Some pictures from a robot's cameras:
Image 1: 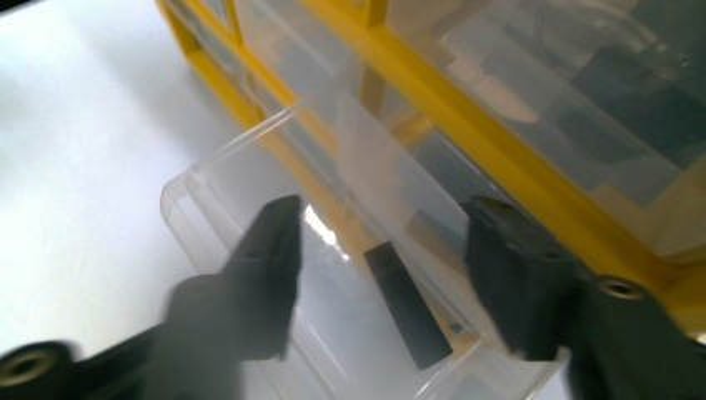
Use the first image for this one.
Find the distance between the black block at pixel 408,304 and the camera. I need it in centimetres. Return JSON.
{"result_cm": 17.4}
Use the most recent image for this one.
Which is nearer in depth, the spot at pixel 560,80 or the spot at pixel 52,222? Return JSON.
{"result": "spot at pixel 560,80"}
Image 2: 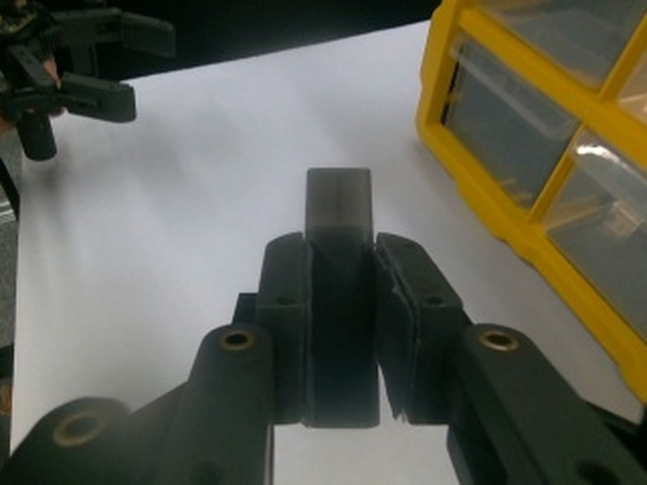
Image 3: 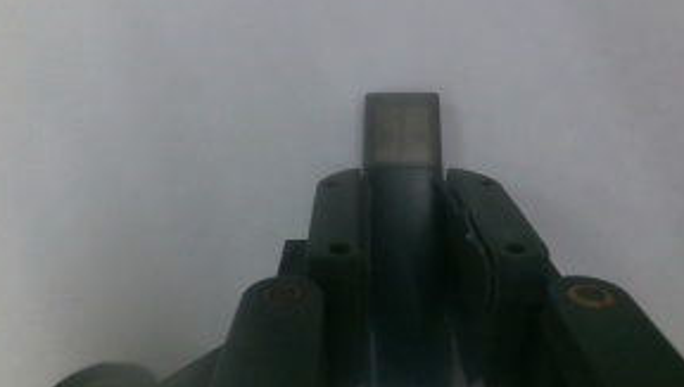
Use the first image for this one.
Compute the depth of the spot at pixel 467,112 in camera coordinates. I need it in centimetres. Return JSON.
{"result_cm": 11.7}
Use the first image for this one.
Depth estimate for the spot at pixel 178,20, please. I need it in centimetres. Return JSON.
{"result_cm": 33.6}
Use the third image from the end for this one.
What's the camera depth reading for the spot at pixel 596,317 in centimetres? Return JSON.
{"result_cm": 6.0}
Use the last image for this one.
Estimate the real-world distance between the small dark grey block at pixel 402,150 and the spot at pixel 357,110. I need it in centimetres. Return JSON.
{"result_cm": 3.0}
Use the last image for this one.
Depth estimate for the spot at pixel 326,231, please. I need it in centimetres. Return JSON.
{"result_cm": 7.9}
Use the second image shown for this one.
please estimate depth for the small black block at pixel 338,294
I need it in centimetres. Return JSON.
{"result_cm": 10.1}
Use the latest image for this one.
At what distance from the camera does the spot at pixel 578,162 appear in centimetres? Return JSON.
{"result_cm": 11.1}
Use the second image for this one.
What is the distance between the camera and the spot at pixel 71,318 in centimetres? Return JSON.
{"result_cm": 28.1}
